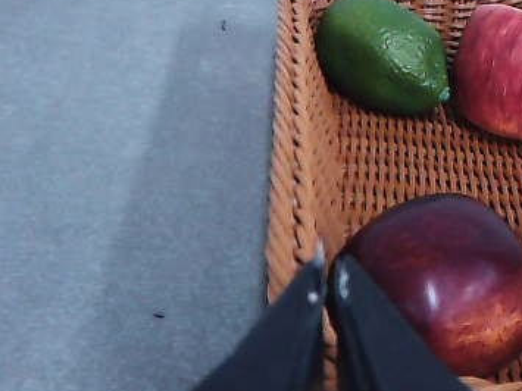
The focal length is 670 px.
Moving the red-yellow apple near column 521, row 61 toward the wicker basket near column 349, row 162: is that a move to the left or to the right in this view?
Left.

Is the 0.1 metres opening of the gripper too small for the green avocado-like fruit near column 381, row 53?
Nope.

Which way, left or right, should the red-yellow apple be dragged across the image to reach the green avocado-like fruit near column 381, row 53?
Left.

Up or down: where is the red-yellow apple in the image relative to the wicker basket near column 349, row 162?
Up.

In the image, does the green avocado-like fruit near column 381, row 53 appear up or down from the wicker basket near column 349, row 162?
Up.

